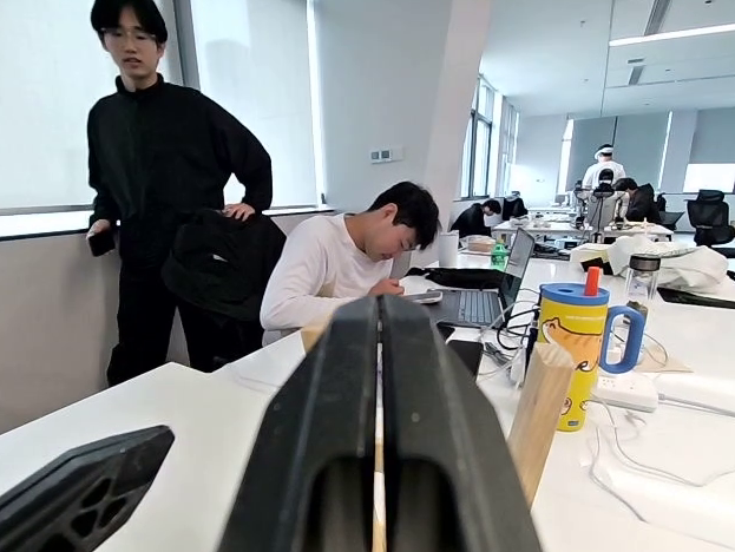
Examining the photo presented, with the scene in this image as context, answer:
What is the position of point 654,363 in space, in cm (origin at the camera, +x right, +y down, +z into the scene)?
(58.1, 17.9, 71.7)

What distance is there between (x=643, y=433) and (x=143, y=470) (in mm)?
641

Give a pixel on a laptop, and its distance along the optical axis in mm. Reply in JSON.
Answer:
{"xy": [481, 302], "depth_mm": 1134}

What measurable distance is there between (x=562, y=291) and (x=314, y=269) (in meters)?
0.64

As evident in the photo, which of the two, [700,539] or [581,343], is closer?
[700,539]

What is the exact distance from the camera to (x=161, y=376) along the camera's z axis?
70.3 centimetres

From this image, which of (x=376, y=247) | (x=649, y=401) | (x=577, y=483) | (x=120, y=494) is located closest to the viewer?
(x=120, y=494)

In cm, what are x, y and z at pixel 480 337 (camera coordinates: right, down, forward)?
(27.4, 15.0, 85.9)

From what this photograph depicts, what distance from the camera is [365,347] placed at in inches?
2.70

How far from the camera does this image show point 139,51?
3.779 ft

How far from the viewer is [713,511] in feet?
1.22

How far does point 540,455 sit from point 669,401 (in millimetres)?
520

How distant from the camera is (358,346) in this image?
6.9 centimetres

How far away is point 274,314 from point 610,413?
721mm

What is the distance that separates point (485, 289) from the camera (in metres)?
1.27

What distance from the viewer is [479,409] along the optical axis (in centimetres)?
6.1

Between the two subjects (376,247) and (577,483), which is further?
(376,247)

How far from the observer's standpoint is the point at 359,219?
110.2 centimetres
